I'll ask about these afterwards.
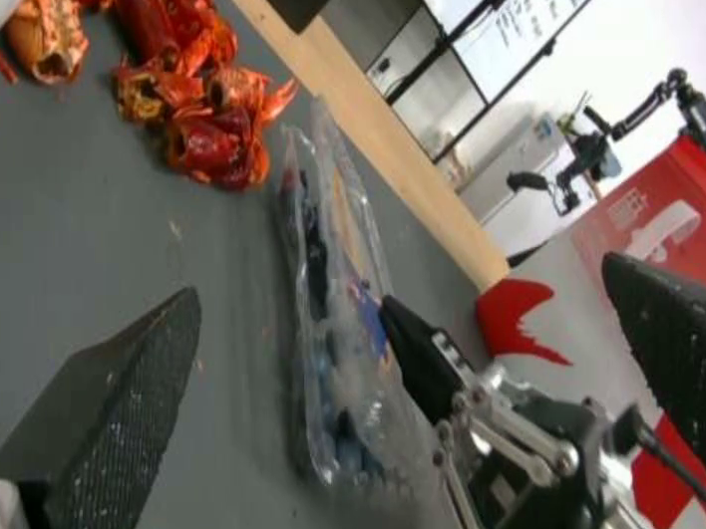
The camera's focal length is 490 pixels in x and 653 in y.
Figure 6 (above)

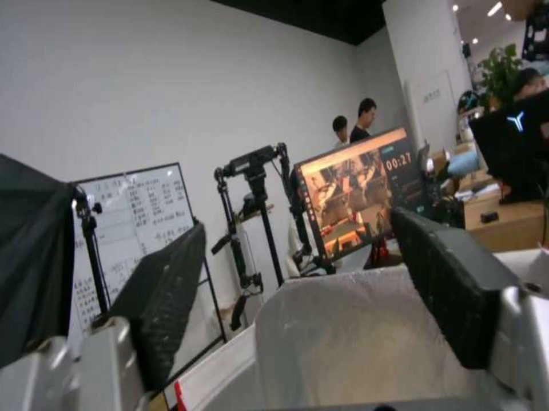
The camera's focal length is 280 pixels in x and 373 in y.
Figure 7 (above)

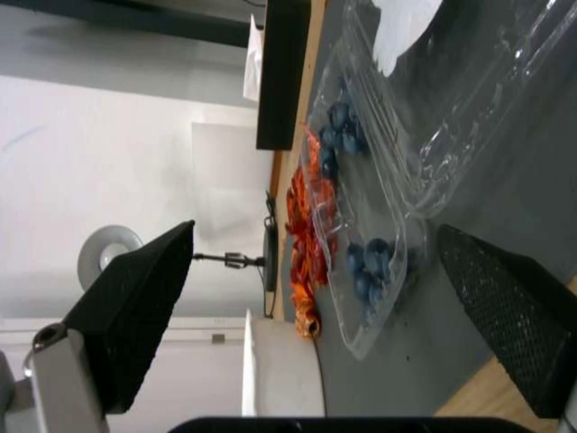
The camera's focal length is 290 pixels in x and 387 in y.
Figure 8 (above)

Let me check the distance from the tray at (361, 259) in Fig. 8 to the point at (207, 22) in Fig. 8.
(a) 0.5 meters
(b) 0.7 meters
(b)
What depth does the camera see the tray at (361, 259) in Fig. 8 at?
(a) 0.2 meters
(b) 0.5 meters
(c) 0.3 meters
(a)
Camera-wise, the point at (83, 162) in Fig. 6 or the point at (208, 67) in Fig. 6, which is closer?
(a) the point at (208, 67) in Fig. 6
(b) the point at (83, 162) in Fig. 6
(b)
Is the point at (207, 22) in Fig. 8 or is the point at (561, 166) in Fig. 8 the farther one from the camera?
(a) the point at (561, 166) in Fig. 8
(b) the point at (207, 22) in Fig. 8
(b)
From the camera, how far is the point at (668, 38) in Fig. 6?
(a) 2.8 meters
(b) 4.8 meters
(a)
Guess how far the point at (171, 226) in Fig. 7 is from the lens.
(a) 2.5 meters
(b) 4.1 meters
(a)
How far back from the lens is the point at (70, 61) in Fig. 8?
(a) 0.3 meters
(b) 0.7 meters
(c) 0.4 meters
(b)
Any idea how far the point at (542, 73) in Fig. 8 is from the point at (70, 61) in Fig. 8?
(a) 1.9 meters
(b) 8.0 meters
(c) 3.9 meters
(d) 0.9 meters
(d)
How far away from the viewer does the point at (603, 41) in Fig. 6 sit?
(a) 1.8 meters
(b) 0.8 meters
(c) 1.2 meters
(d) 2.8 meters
(d)
